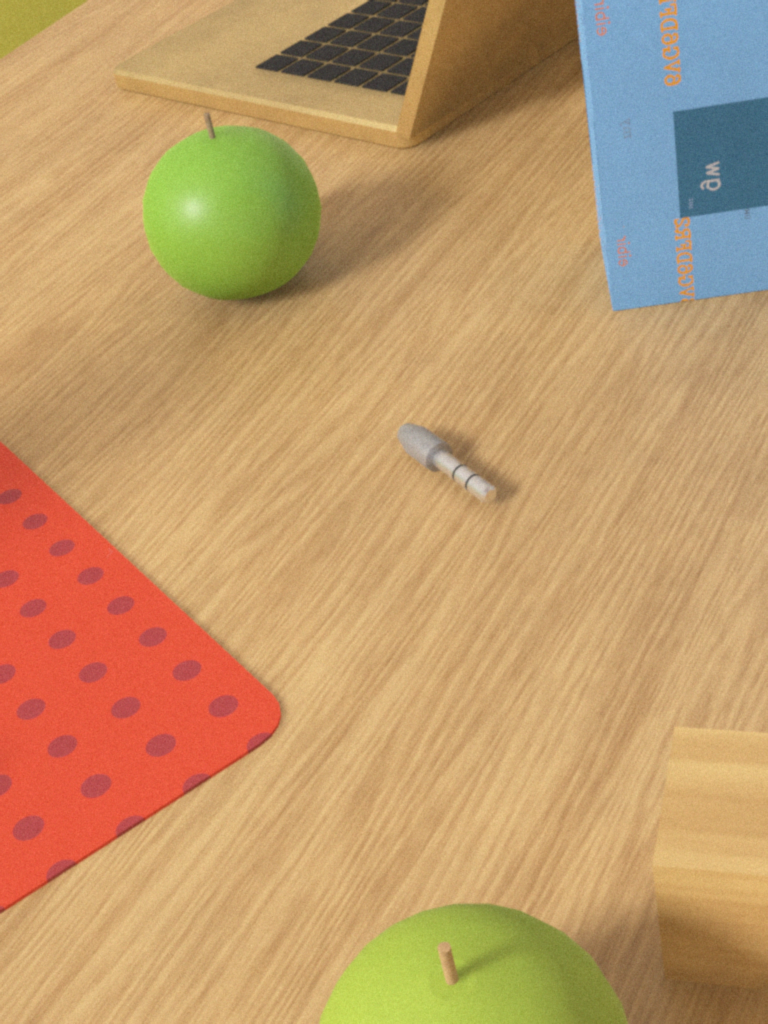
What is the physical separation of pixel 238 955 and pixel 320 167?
443 millimetres

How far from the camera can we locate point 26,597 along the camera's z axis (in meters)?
0.513

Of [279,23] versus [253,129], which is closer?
[253,129]

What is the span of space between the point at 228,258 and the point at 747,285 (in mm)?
199

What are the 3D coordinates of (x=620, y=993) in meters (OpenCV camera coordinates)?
(0.054, 0.111, 0.359)

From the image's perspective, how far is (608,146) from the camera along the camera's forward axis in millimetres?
548

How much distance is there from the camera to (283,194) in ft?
1.999

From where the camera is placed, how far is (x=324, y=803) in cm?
42.1

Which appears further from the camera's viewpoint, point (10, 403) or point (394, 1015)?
point (10, 403)

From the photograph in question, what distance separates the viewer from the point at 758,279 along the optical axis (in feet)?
1.901

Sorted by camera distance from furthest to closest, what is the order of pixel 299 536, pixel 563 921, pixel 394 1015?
pixel 299 536
pixel 563 921
pixel 394 1015

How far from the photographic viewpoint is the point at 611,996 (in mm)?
310

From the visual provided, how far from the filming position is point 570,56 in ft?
2.580

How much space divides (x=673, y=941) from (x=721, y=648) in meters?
0.111

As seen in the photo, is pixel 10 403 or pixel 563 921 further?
pixel 10 403

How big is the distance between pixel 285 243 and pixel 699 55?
0.177 m

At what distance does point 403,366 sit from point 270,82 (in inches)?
10.88

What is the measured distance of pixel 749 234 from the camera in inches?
22.36

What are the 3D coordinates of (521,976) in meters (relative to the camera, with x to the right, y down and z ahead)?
(0.026, 0.089, 0.298)

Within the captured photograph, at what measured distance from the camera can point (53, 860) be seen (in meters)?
0.420

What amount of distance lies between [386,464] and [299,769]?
0.140m

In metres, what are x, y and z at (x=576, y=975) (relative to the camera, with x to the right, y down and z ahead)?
(0.038, 0.091, 0.304)

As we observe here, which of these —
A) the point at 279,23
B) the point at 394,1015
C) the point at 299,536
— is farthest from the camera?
the point at 279,23
